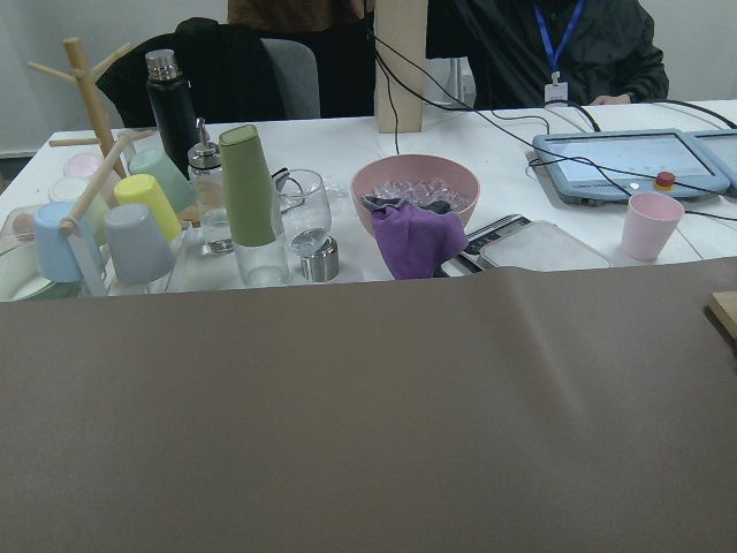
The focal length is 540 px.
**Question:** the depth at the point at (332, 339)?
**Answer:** Approx. 22.4 inches.

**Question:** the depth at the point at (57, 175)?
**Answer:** Approx. 41.2 inches.

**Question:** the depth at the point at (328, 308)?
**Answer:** Approx. 23.8 inches.

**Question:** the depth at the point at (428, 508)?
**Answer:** Approx. 16.9 inches.

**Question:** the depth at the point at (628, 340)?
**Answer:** Approx. 22.0 inches.

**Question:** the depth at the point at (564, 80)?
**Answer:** Approx. 55.1 inches.

